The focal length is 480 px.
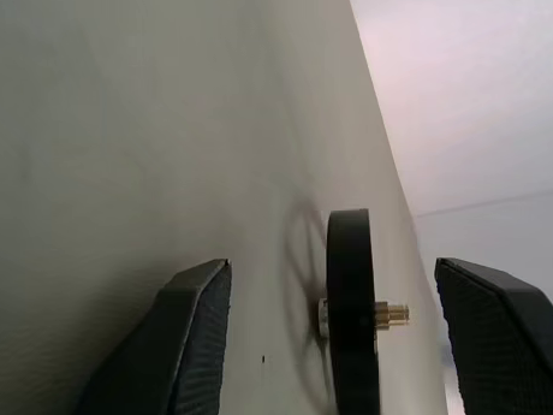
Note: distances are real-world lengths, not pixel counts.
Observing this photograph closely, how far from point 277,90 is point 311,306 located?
0.084 m

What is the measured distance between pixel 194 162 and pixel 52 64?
1.60 inches

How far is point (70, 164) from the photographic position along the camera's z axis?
3.00 inches

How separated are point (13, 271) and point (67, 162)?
0.064 ft

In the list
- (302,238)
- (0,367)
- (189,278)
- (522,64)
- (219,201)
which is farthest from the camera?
(522,64)

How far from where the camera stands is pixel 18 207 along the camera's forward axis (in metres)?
0.067

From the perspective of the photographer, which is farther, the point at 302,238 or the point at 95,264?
the point at 302,238

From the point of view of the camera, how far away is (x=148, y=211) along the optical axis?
9.3cm

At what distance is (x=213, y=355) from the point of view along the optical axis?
0.276 ft

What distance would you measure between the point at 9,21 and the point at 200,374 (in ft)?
0.197

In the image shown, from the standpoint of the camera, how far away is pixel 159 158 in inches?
3.85

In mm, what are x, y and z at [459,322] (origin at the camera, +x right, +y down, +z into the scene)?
(35, 22, 89)

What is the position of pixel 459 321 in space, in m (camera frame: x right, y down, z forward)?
(0.035, 0.022, 0.089)

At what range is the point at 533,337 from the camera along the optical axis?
6.4 centimetres

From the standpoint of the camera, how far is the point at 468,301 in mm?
85

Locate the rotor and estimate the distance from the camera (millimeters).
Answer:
(351, 320), 151 millimeters

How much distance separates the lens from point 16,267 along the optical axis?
0.065m

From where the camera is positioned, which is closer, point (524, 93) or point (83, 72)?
point (83, 72)
